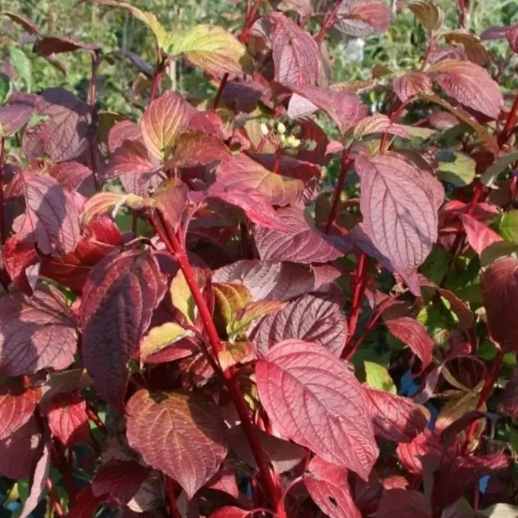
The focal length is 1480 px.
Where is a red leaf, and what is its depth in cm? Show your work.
Location: (119, 323)
Edge pixels: (100, 394), (138, 255)
Span in the image = sqrt((138 - 100)^2 + (394 - 255)^2) = 144 px
True span: about 11.1 cm
Depth = focal length * true span / span in the image = 1480 * 11.1 / 144 = 114.1 cm
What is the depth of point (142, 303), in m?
1.137
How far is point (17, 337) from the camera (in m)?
1.238
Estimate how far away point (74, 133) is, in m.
1.437
